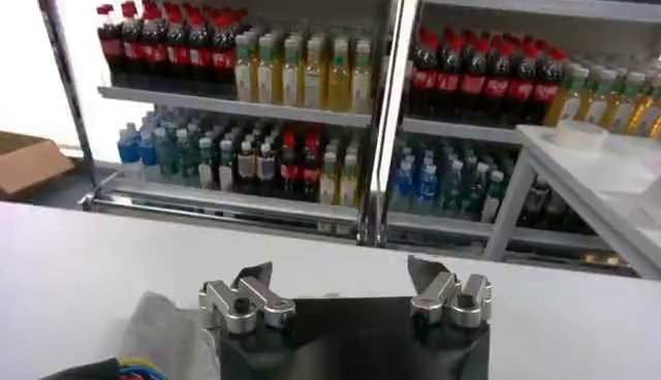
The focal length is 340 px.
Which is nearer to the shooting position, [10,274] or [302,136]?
[10,274]

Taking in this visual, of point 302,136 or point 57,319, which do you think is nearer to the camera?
point 57,319

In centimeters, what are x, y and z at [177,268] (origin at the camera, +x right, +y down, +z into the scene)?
(-15.1, 7.0, 32.7)

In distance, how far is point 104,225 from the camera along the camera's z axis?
1.228 feet

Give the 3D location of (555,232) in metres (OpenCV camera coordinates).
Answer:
(0.763, 0.126, 1.172)

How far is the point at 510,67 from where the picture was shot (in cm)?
98.6

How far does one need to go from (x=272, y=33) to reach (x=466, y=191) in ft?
2.663

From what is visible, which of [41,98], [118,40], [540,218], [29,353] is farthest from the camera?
[41,98]

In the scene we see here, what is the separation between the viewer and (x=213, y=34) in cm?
102.7

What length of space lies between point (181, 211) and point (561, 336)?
1.184m

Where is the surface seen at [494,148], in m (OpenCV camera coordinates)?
(0.590, -0.178, 1.257)

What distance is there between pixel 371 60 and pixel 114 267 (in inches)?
35.19

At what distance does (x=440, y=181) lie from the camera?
113.9 centimetres

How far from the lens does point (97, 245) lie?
1.137ft

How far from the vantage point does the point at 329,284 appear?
32.6cm

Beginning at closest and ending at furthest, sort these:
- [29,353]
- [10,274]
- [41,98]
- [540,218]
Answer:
[29,353] → [10,274] → [540,218] → [41,98]

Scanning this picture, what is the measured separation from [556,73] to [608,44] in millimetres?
461

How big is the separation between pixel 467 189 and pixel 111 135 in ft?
6.210

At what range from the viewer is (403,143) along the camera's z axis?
1272mm

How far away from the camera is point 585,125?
0.791m

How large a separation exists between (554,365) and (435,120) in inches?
33.85

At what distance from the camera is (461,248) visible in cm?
117.6
